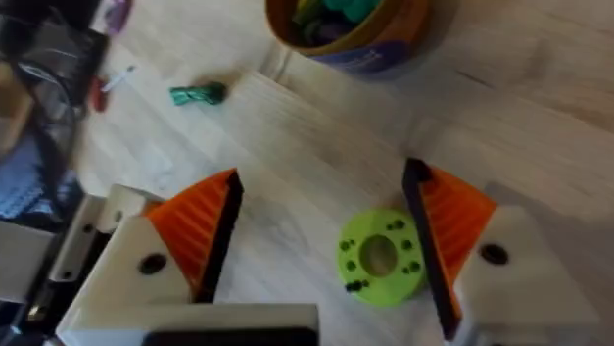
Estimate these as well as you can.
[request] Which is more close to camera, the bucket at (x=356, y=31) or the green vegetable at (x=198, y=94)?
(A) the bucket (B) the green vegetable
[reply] A
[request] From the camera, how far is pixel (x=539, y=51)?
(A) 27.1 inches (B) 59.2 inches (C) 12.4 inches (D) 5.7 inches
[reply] C
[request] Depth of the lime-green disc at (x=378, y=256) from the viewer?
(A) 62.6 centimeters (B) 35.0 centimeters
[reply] B
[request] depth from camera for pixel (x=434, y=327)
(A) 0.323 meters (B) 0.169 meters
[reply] A
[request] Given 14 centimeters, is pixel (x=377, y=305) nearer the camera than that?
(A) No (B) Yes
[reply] A
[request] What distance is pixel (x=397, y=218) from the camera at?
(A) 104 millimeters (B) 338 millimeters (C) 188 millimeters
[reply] B
